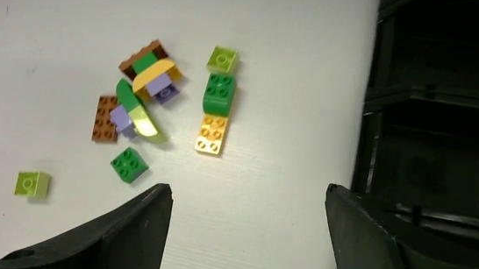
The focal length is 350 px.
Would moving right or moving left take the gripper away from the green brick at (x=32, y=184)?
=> right
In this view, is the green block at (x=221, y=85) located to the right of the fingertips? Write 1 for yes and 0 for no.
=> 0
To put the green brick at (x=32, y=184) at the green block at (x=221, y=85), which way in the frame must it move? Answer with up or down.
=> up
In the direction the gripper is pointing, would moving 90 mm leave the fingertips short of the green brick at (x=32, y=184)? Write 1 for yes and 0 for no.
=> 1
